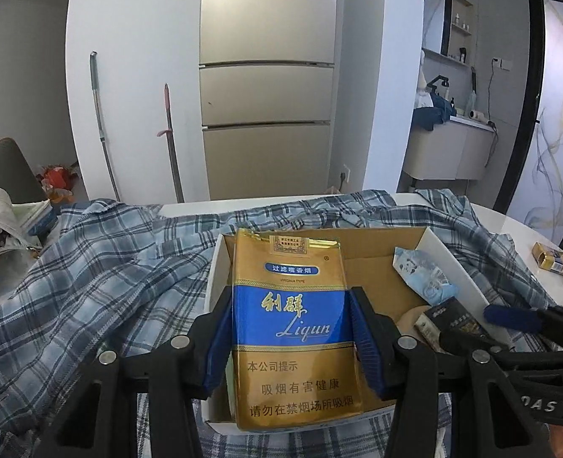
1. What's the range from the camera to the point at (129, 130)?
Roughly 1278 mm from the viewpoint.
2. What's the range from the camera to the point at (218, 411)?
Roughly 124 mm from the viewpoint.
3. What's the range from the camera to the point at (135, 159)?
Roughly 1390 mm from the viewpoint.
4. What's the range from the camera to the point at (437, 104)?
Roughly 1089 mm from the viewpoint.
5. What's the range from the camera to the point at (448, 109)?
Roughly 1080 mm from the viewpoint.
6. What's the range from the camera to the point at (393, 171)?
Roughly 1314 mm from the viewpoint.
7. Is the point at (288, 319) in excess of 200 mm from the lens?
no
